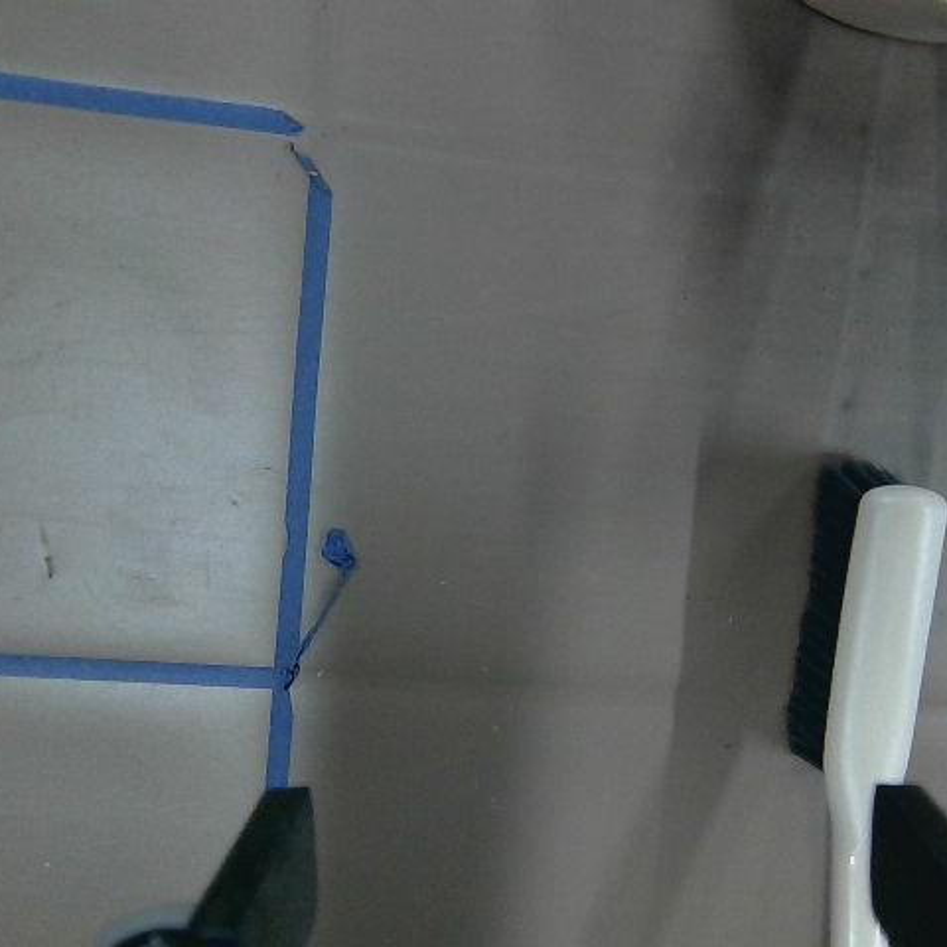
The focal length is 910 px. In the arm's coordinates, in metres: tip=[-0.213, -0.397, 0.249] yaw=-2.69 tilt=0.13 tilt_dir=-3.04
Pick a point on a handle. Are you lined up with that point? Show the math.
Handle: at (898, 541)
Where the gripper would land: (486, 520)
Offset right in the picture ~ 0.166 m
Offset up in the picture ~ -0.002 m
Picture right, in the arm's axes = (cos(yaw), sin(yaw)) = (cos(-2.69), sin(-2.69)) = (-0.900, -0.436)
Picture up, in the arm's axes = (-sin(yaw), cos(yaw)) = (0.436, -0.900)
Move = offset right * picture right + offset up * picture up = 0.166 * (-0.900, -0.436) + (-0.002) * (0.436, -0.900) = (-0.150, -0.071) m
Target = tip + move = (-0.213, -0.397) + (-0.150, -0.071) = (-0.363, -0.468) m
Distance to move = sqrt((-0.150)**2 + (-0.071)**2) = 0.166 m
Lined up (within 0.02 m)? 0.166 >= 0.02, so no
